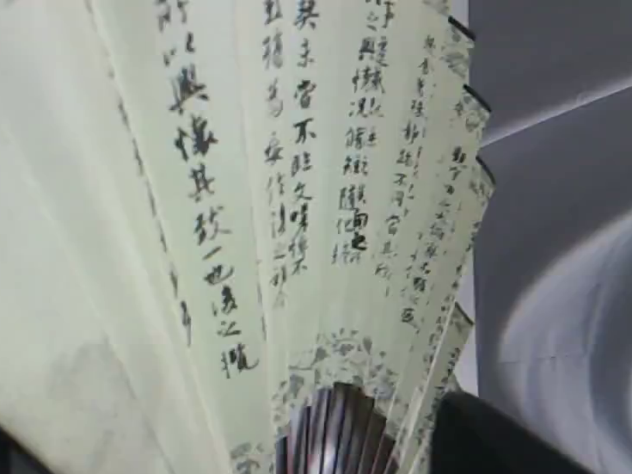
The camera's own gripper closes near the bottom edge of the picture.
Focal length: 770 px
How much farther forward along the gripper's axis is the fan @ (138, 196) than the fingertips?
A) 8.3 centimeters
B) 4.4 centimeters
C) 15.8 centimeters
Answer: B
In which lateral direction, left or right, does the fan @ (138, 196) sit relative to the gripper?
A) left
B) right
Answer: A
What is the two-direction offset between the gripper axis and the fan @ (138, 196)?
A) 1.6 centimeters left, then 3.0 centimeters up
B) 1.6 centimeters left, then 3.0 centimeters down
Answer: A
